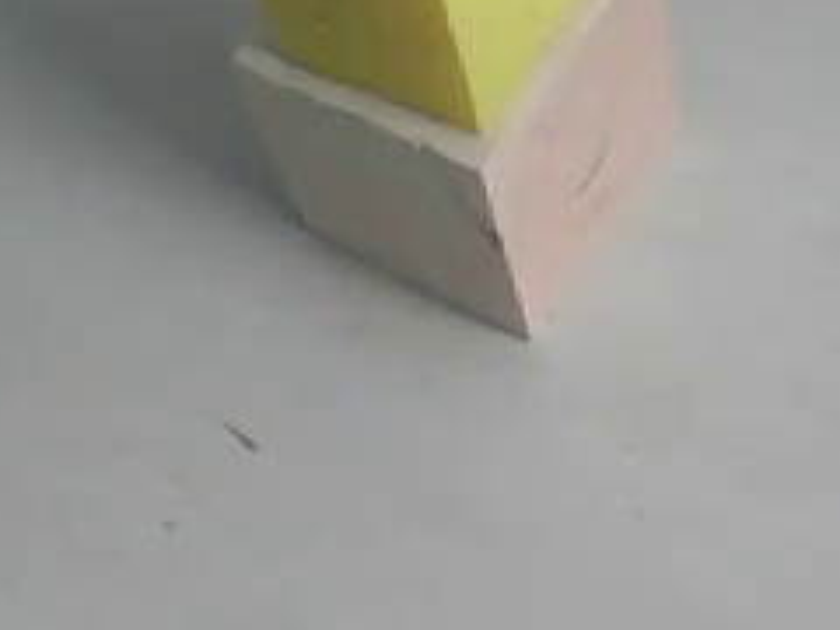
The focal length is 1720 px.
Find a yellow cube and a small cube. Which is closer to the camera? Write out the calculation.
Yellow cube: pixel (435, 19), depth: about 37.7 cm
Small cube: pixel (488, 222), depth: about 42.8 cm
Depths: 37.7 < 42.8
Answer: yellow cube
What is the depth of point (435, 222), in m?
0.446
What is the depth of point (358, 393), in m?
0.482
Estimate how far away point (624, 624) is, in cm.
43.7
